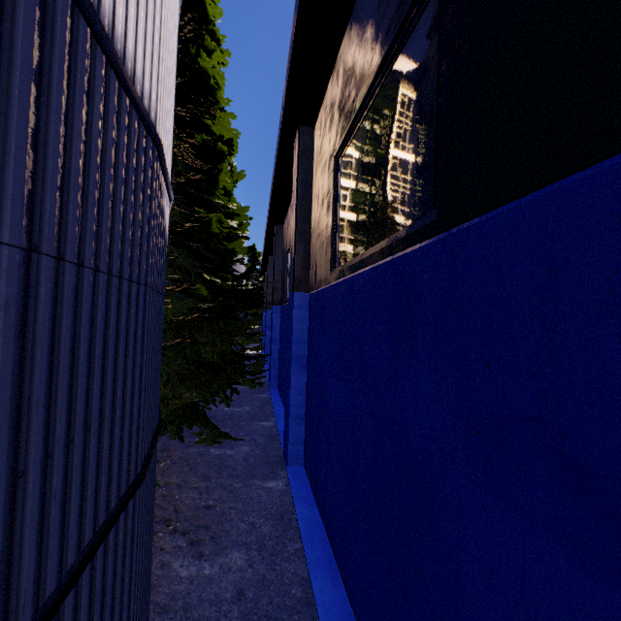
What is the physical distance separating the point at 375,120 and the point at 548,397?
454 cm

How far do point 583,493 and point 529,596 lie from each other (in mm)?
780

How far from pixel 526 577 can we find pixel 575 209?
2.05 metres

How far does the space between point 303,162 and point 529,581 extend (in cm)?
967

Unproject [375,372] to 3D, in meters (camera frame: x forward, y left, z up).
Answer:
(4.02, -0.85, -0.80)

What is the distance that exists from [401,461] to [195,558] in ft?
15.3

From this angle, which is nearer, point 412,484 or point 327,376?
point 412,484

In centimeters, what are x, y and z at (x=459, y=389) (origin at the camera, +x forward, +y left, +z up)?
(240, -115, -61)

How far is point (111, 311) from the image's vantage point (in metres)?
2.11

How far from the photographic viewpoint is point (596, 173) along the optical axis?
58.5 inches

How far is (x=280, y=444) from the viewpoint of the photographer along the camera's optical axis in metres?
10.6

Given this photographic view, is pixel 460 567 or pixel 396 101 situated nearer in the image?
pixel 460 567

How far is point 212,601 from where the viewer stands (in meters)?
4.68

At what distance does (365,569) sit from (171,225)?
27.9 feet

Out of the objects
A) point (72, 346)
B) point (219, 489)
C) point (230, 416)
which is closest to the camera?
point (72, 346)

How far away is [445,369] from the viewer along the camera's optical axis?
2576 mm

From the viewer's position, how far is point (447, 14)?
2.75 metres

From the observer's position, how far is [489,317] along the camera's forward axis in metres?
2.12

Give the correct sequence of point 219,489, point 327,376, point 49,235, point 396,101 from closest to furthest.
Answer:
point 49,235 < point 396,101 < point 327,376 < point 219,489

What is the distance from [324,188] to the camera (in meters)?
7.61

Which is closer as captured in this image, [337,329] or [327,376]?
[337,329]

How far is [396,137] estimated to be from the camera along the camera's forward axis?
399 cm

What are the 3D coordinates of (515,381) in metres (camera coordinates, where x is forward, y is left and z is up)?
(1.89, -1.25, -0.43)
